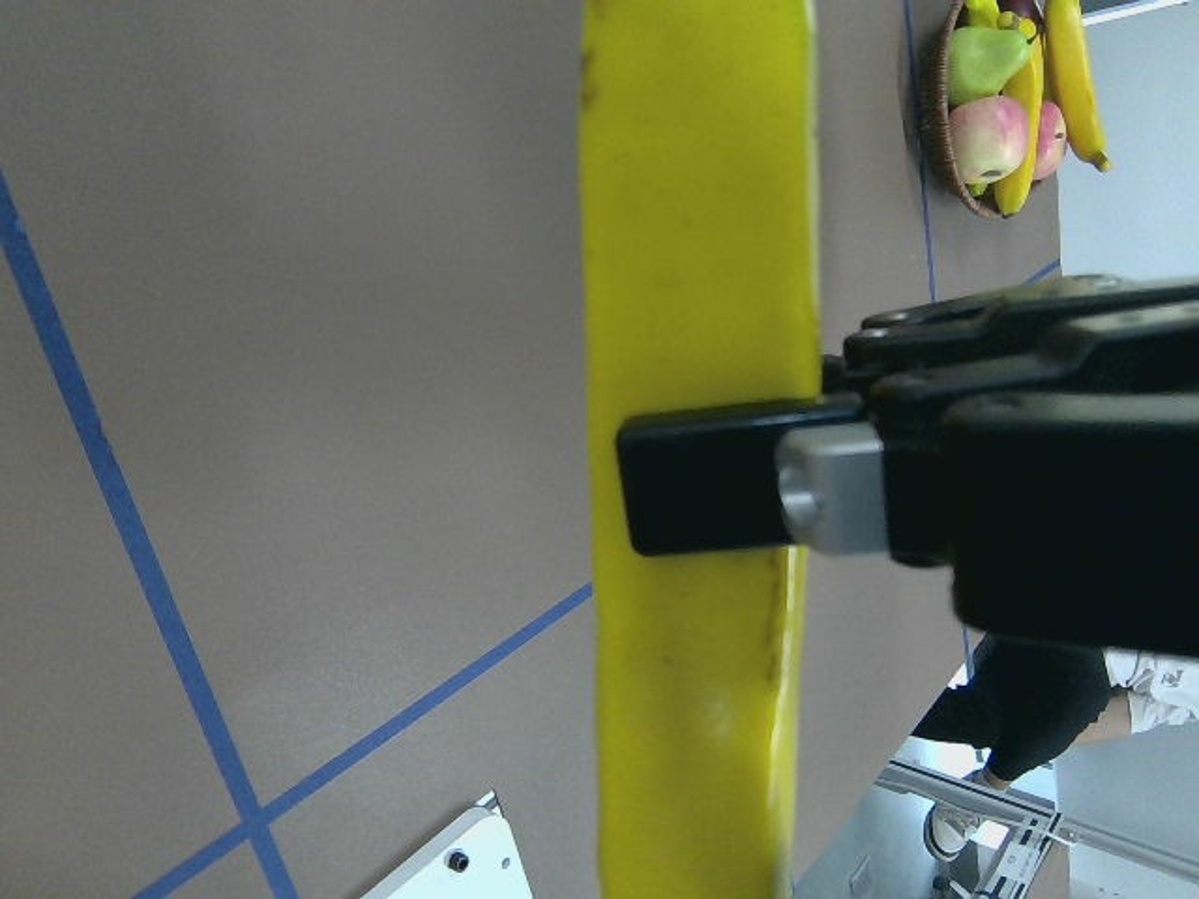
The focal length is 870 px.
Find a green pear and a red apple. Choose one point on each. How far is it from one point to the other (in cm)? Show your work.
Green pear: at (984, 55), depth ≈ 81.8 cm
Red apple: at (988, 130), depth ≈ 82.7 cm
Difference across the image ≈ 6.8 cm
Depth difference = 82.7 − 81.8 = 0.9 cm
Distance = √(difference across the image² + depth difference²) = √(6.8² + 0.9²) = 6.9 cm
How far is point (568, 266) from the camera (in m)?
0.550
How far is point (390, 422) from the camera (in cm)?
46.9
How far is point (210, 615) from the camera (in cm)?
40.9
